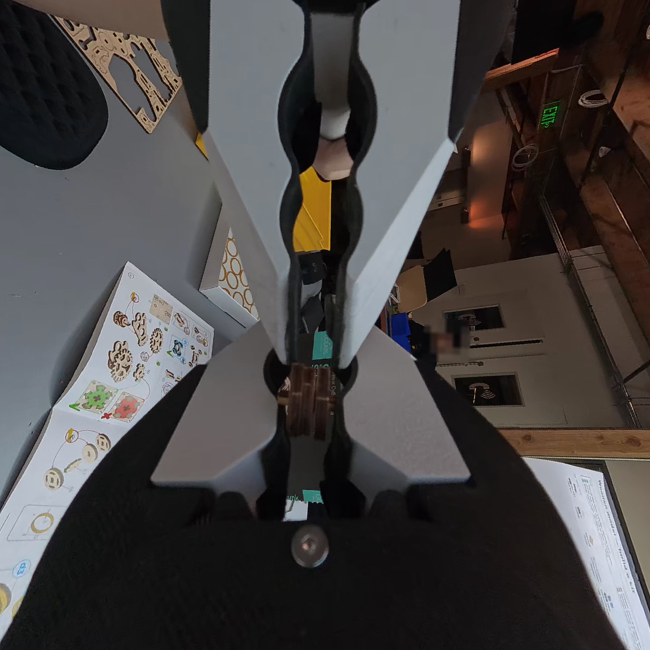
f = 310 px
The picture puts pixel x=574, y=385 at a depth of four hundred nine centimetres.
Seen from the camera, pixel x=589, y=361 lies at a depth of four hundred fifteen centimetres.
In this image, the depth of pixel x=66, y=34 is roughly twenty-eight centimetres.
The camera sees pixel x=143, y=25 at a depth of twenty centimetres.
